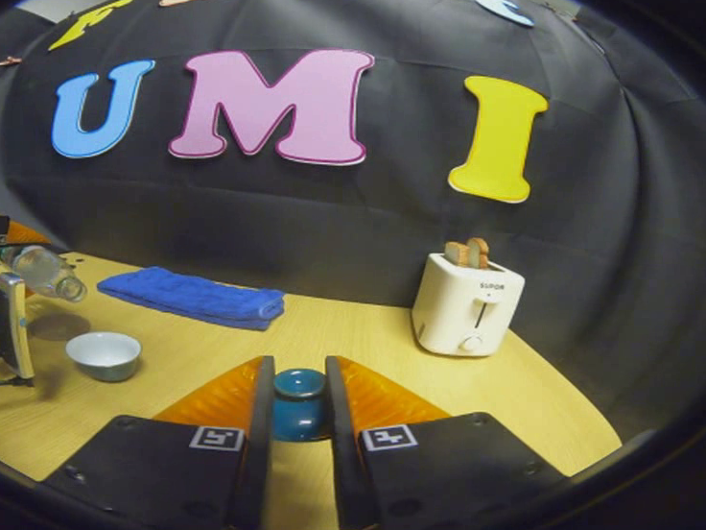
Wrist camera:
The folded blue towel @ column 196, row 298 and the white toaster @ column 467, row 306 sit about 419 mm from each other.
The camera depth at the white teacup @ column 105, row 354 is 215 mm.
In this image, the depth of the blue teacup lid @ column 298, row 399 is roughly 113 mm.
With the folded blue towel @ column 196, row 298 set to zero depth, the spot at column 506, row 213 sits at 77 mm.
The white toaster @ column 467, row 306 appears at a camera distance of 363 mm.
The depth of the spot at column 207, row 469 is 44 mm.
